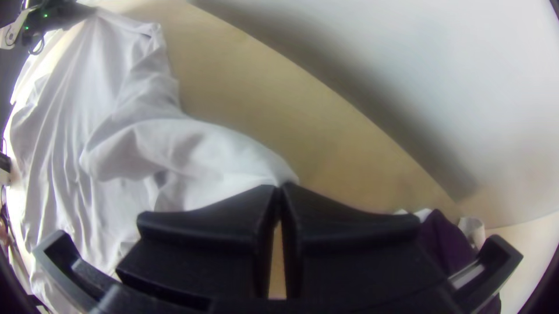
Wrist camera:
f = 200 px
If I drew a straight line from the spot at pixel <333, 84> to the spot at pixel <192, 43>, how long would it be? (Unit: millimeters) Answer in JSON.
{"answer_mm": 372}
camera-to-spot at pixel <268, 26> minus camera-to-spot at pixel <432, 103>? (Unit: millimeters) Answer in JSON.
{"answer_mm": 180}
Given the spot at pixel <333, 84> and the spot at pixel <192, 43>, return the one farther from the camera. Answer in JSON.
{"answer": "spot at pixel <333, 84>"}
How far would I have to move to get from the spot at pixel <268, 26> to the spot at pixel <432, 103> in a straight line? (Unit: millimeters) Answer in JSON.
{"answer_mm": 455}
